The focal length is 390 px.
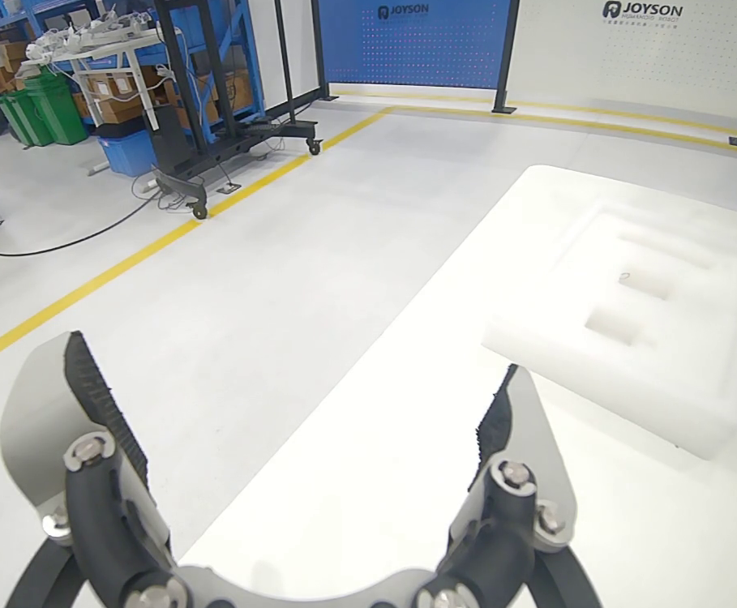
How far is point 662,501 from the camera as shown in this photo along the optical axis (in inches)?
11.50

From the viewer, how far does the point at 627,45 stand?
8.328 ft

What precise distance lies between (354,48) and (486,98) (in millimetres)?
1132

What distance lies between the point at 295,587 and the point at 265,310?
121.2cm

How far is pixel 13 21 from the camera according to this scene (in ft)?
8.650

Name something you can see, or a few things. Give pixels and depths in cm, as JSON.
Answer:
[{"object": "tray", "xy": [661, 318], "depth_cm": 40.0}]

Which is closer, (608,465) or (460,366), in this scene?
(608,465)

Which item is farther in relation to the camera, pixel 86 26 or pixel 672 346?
pixel 86 26

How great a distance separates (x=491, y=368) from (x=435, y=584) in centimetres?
34.5

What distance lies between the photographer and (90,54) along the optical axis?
6.125 ft

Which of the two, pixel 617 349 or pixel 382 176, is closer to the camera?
pixel 617 349

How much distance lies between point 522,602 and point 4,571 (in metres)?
1.100

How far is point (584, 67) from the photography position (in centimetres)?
271.8

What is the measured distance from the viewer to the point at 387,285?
1485 mm

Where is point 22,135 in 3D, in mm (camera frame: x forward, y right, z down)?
(3409, -3402, -1719)

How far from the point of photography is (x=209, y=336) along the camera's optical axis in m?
1.271

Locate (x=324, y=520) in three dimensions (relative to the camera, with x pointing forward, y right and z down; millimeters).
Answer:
(261, -30, 154)

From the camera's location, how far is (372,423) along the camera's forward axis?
0.329 meters
